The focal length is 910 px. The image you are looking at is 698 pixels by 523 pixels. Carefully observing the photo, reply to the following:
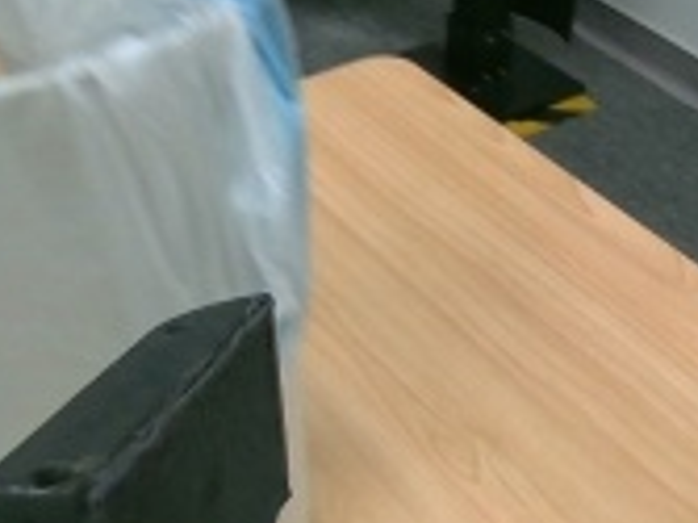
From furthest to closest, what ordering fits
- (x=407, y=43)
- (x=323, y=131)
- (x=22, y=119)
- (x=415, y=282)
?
1. (x=407, y=43)
2. (x=323, y=131)
3. (x=415, y=282)
4. (x=22, y=119)

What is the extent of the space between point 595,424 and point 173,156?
0.279 meters

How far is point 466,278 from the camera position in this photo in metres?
0.481

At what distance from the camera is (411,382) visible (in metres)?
0.428

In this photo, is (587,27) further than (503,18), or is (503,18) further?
(587,27)

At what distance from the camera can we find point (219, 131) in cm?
18.4

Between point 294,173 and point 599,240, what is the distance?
1.122ft

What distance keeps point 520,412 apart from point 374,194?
17.7 centimetres

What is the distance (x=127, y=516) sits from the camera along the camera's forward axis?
0.070 metres

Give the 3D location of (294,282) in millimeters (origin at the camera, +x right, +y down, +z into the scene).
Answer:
(-10, 5, 200)

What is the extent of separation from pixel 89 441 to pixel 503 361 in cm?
37.6

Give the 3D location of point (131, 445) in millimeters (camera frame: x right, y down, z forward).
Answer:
(-15, 14, 72)

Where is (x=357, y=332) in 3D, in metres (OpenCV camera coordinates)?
(0.006, 0.035, 0.455)

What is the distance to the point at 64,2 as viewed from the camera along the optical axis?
264 millimetres

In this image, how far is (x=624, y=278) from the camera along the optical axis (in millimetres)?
474

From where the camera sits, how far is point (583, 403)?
0.412 meters

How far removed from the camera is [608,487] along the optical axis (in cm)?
37.7

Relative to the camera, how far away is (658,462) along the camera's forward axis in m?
0.384

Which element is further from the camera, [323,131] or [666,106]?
[666,106]

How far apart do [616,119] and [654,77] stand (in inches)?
7.39

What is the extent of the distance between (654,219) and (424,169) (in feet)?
3.346

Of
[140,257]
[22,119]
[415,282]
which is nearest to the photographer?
[22,119]

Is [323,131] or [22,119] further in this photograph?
[323,131]
